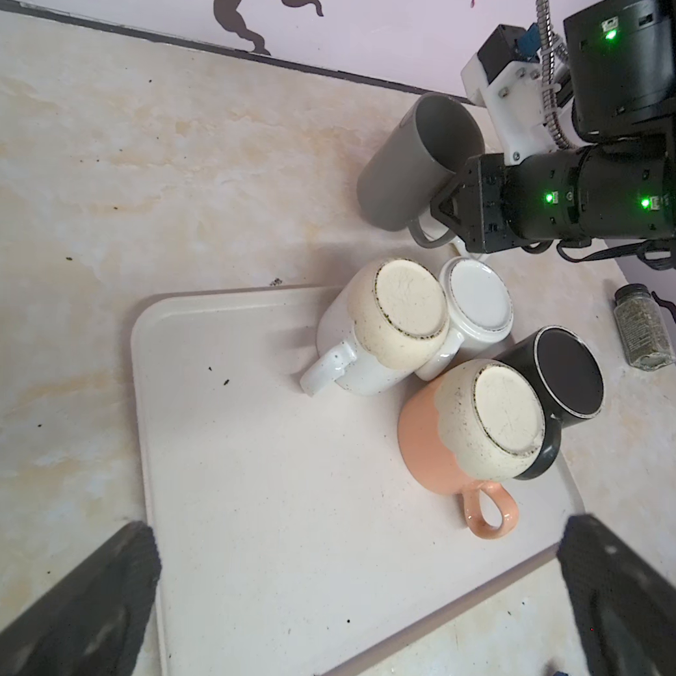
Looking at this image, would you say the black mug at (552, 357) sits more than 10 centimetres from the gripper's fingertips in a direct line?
yes
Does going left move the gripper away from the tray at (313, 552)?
no
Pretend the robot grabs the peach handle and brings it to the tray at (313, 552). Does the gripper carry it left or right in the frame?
left
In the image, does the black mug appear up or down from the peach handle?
up
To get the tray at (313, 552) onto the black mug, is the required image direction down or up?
up
